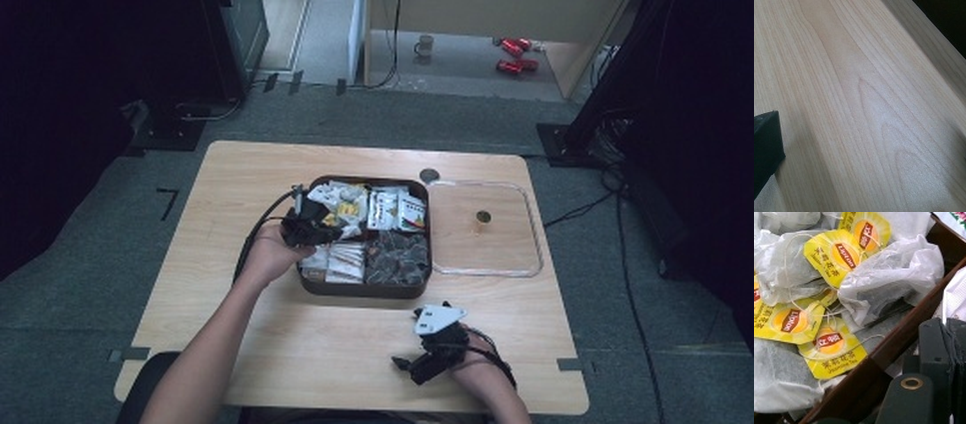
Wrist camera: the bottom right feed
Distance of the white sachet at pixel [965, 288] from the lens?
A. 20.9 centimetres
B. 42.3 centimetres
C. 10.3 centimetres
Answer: C. 10.3 centimetres
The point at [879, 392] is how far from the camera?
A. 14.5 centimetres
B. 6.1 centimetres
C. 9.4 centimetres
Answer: A. 14.5 centimetres
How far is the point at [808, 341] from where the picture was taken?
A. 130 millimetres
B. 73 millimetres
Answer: A. 130 millimetres
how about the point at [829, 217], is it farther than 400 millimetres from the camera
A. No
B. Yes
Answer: A. No
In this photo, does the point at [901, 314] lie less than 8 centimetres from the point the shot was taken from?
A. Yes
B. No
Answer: B. No
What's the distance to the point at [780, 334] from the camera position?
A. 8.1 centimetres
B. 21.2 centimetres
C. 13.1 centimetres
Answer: C. 13.1 centimetres
